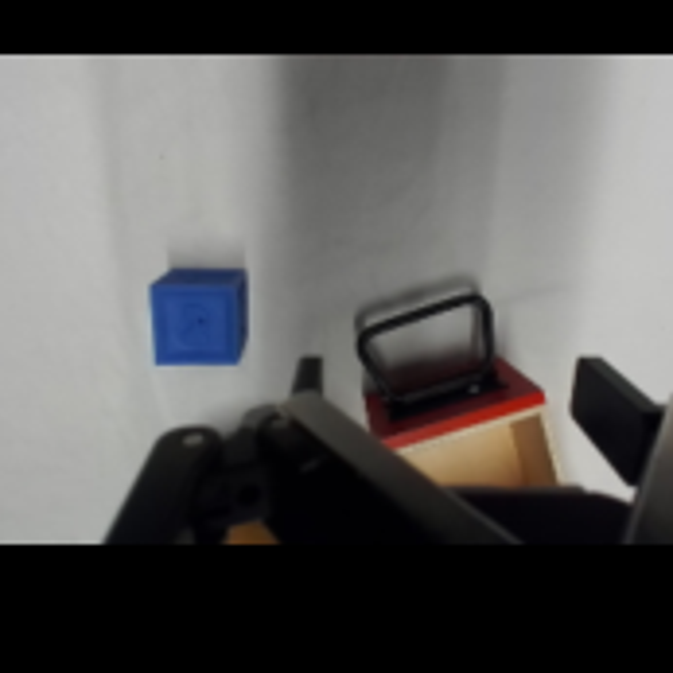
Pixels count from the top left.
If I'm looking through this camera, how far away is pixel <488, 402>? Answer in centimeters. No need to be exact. I'd estimate 32 centimeters.
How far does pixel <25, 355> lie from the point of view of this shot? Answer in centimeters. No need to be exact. Pixel <25, 355> sits about 37 centimeters away.
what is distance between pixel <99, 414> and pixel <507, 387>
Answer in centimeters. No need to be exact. Approximately 31 centimeters.
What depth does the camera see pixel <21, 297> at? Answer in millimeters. The depth is 352 millimeters.
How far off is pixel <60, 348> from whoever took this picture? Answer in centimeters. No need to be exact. Estimated at 37 centimeters.
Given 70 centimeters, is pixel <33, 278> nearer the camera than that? yes
